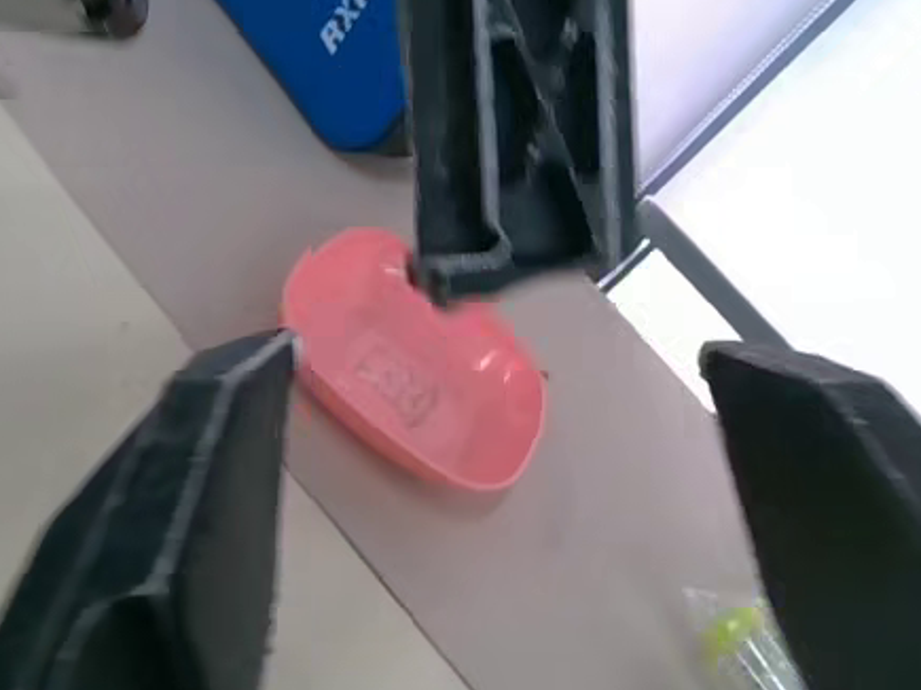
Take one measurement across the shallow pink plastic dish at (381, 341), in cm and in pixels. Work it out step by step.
True size ≈ 15.2 cm
Edge pixels: (290, 273), (532, 454)
Size in pixels = √((532 − 290)² + (454 − 273)²) = 302 px
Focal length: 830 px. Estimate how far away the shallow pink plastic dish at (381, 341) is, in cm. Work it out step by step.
Depth = focal length × true size / size in pixels = 830 × 15.2 / 302 = 41.8 cm
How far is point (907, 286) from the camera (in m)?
0.805
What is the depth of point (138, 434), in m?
0.071
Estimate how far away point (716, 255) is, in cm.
86.4
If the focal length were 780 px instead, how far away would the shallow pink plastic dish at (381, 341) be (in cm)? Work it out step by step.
Depth = focal length × true size / size in pixels = 780 × 15.2 / 302 = 39.3 cm
